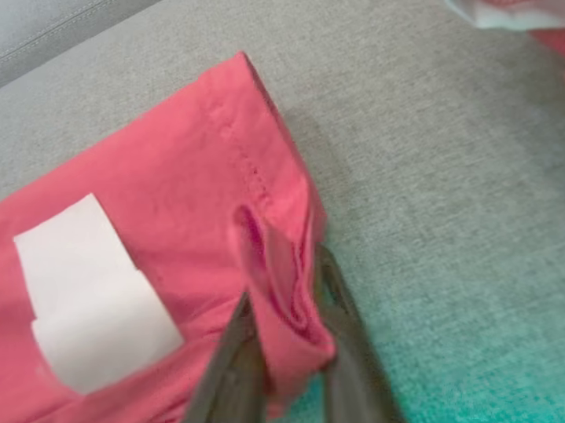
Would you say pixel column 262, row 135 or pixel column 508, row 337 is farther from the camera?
pixel column 262, row 135

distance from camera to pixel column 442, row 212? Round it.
4 in

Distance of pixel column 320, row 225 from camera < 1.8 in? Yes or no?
no

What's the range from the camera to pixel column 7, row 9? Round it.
19 in

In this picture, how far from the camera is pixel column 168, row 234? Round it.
4 in

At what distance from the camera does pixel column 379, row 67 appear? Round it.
5 in

